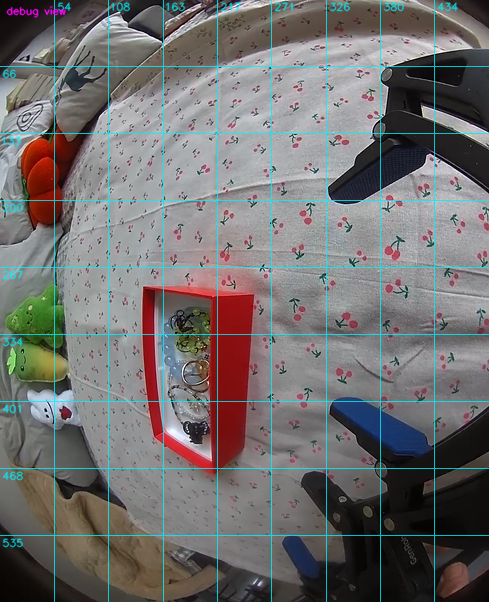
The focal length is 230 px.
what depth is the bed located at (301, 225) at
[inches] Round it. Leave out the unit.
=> 7
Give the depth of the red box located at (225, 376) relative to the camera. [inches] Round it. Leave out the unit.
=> 7
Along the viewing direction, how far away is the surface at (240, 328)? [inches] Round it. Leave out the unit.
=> 8
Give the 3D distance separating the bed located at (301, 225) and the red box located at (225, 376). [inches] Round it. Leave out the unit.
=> 5
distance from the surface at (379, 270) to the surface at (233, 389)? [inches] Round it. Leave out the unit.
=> 6
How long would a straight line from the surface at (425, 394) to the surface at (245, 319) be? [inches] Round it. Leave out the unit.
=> 6
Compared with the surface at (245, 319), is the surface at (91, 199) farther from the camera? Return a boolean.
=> true
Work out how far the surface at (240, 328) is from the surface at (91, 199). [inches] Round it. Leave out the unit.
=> 16
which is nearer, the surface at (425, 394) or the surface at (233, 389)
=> surface at (425, 394)
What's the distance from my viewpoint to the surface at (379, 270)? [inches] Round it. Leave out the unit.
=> 6
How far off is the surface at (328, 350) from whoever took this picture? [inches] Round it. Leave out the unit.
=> 7
